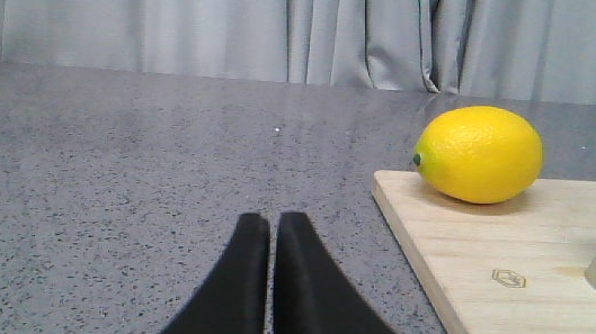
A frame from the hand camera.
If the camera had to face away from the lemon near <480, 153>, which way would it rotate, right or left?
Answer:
left
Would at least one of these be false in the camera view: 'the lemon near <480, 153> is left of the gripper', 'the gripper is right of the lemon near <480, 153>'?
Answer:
yes
